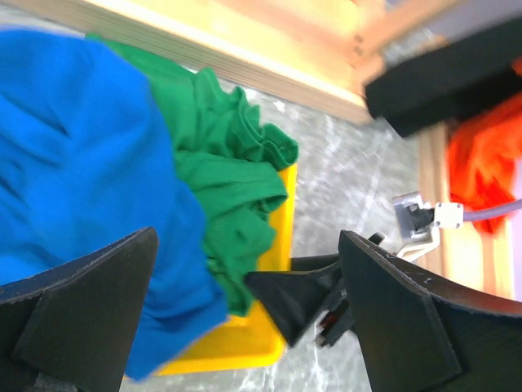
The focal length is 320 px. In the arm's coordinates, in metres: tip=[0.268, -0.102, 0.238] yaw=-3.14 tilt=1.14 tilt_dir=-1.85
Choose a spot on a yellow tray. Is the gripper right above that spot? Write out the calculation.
Yellow tray: pixel (247, 342)
Spot straight below the gripper: (167, 242)
Gap right in the picture ≈ 0.104 m
Gap up in the picture ≈ -0.101 m
Picture right, in the arm's axes = (cos(yaw), sin(yaw)) = (cos(-3.14), sin(-3.14)) = (-1.000, -0.002)
Picture up, in the arm's axes = (-sin(yaw), cos(yaw)) = (0.002, -1.000)
Move = gap right × picture right + gap up × picture up = 0.104 × (-1.000, -0.002) + (-0.101) × (0.002, -1.000) = (-0.104, 0.101) m
Target = tip + move = (0.268, -0.102) + (-0.104, 0.101) = (0.164, -0.001) m
Length of the move = √((-0.104)² + 0.101²) = 0.145 m
Lined up (within 0.02 m)? 0.145 ≥ 0.02, so no
